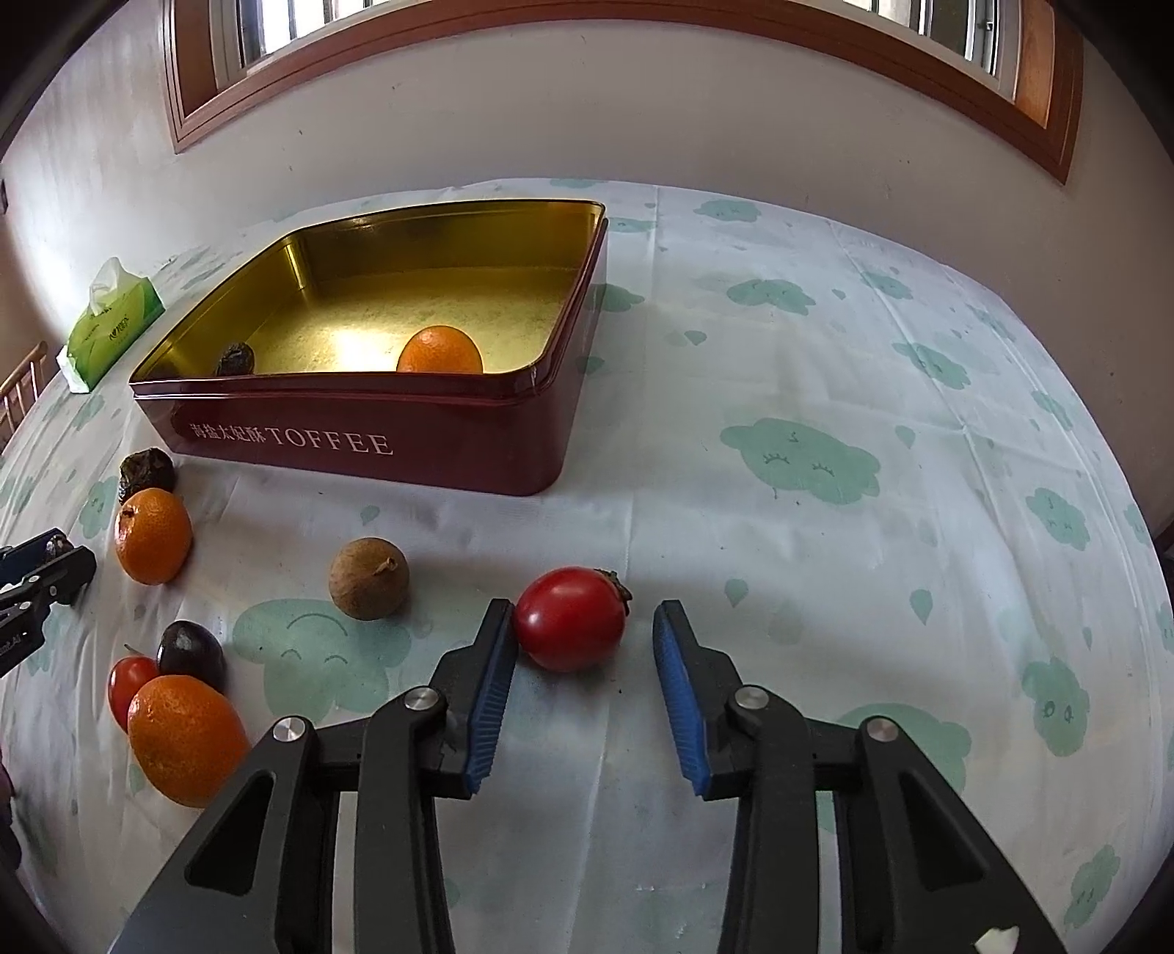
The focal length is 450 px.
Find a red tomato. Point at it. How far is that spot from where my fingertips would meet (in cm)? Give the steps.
Where the fingertips would meet: at (588, 623), depth ≈ 12.9 cm
Red tomato: at (571, 618), depth ≈ 10.7 cm
Ahead = object depth − fingertip depth = 10.7 − 12.9 = -2.2 cm
Right of the fingertips ≈ -0.4 cm
Down from the fingertips ≈ -0.7 cm
Straight-line distance = √(ahead² + right² + down²) = √((-2.2)² + (-0.4)² + (-0.7)²) = 2.3 cm
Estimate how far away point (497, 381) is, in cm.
12.0
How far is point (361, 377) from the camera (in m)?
0.122
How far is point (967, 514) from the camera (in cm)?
15.1
